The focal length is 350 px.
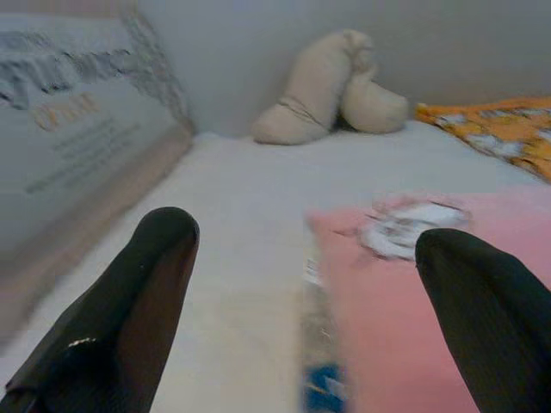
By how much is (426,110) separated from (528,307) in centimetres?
122.0

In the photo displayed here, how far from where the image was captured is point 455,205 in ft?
0.956

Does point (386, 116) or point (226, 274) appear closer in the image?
point (226, 274)

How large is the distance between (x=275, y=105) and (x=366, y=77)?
284mm

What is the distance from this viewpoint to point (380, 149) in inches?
36.20

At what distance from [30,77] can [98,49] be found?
26.4cm

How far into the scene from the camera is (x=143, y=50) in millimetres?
994

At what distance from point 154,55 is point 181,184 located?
0.481 metres

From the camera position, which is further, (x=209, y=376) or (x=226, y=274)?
(x=226, y=274)

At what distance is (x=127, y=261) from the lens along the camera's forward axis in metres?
0.073

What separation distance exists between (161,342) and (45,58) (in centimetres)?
71.6

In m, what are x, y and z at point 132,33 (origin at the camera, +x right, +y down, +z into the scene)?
(-0.400, -0.484, 0.964)

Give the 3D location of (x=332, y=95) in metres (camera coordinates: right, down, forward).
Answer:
(0.162, -0.336, 1.033)

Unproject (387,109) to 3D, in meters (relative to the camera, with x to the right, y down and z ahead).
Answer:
(0.319, -0.288, 1.014)

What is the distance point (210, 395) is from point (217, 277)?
18.4 cm

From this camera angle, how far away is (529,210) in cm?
27.6

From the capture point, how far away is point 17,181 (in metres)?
0.498

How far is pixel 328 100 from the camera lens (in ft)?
3.393

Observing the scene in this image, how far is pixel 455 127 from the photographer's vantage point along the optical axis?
3.242 feet

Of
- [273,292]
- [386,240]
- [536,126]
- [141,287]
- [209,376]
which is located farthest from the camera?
[536,126]

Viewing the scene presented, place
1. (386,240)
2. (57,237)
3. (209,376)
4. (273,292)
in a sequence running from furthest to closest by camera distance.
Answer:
(57,237)
(273,292)
(209,376)
(386,240)

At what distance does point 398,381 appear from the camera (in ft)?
0.654

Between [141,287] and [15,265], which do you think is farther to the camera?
[15,265]
